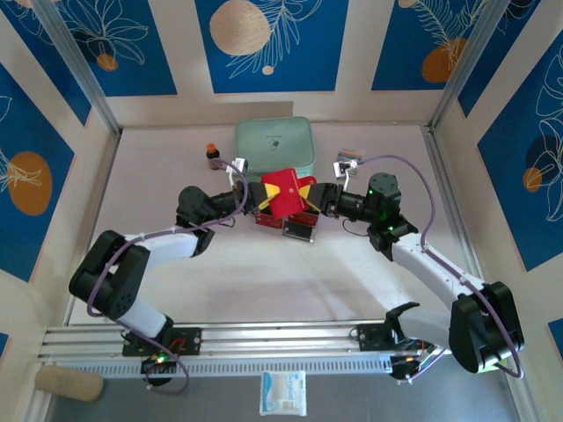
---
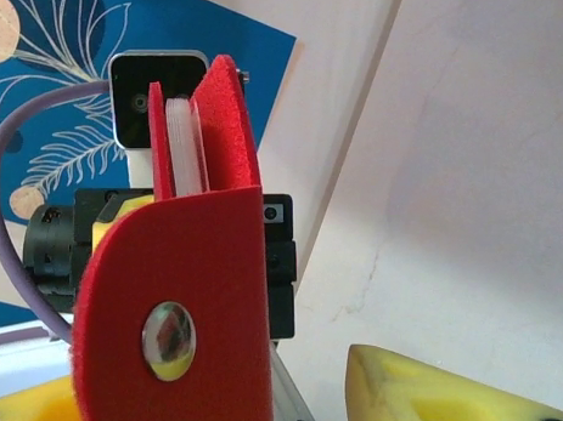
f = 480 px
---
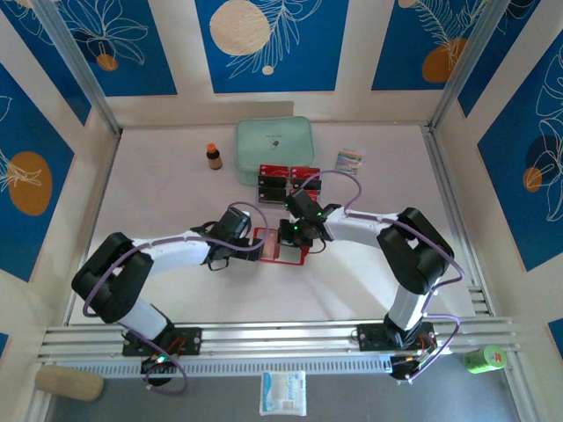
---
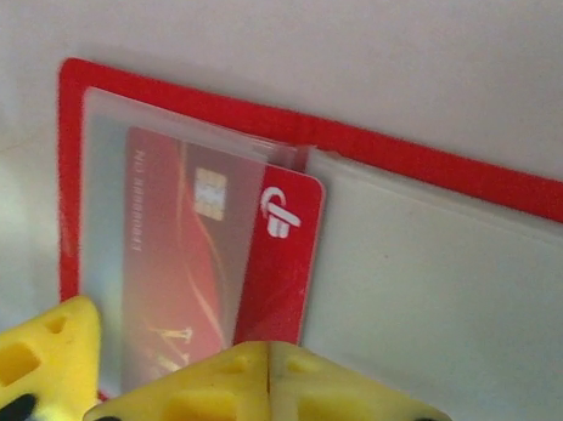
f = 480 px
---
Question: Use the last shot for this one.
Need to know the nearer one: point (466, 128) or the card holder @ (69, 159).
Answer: Point (466, 128).

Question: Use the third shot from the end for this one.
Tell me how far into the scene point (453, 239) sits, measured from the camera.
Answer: 46.0cm.

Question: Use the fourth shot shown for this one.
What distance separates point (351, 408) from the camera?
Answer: 7.3cm.

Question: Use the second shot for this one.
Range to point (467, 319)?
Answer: 41.3cm.

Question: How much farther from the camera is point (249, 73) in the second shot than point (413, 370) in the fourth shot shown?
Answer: 64.4cm.

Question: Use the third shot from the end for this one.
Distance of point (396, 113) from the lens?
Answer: 64.5cm.

